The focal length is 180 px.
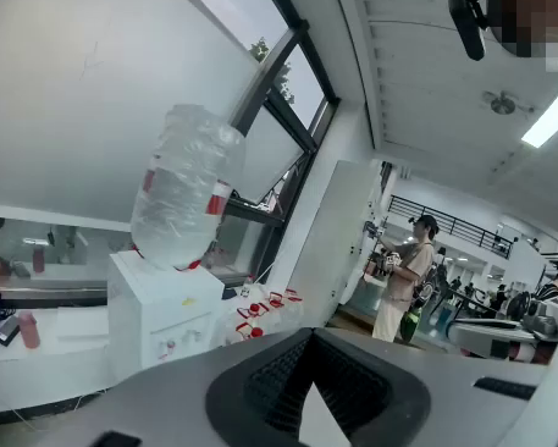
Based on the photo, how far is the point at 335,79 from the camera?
5.581 ft

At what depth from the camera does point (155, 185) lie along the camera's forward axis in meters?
0.457

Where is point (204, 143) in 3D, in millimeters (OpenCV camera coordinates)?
(-197, -208, 468)

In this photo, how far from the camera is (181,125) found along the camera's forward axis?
44.9 cm

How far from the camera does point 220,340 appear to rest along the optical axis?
46.44 inches

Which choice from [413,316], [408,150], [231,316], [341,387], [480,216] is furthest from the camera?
[480,216]

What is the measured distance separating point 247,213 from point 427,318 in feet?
14.186

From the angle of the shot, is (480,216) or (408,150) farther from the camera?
(480,216)

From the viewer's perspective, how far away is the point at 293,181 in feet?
6.236

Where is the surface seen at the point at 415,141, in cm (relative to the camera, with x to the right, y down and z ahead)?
(205.6, -135.9, 228.6)

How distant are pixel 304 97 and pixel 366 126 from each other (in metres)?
1.004

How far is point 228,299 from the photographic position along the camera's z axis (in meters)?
1.353

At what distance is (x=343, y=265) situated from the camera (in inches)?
60.58

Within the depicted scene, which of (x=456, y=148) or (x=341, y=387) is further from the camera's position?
(x=456, y=148)

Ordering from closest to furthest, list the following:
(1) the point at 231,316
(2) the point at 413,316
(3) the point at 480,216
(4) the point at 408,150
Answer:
1. (1) the point at 231,316
2. (2) the point at 413,316
3. (4) the point at 408,150
4. (3) the point at 480,216

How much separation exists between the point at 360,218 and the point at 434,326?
3.283m

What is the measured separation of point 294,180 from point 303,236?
0.592 meters

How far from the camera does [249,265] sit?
6.335ft

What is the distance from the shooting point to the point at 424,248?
1.372 m

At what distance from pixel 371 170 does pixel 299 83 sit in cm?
104.7

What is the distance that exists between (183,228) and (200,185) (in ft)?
0.408

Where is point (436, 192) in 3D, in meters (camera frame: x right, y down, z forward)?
(4.665, -1.067, 4.320)

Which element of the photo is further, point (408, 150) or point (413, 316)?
point (408, 150)
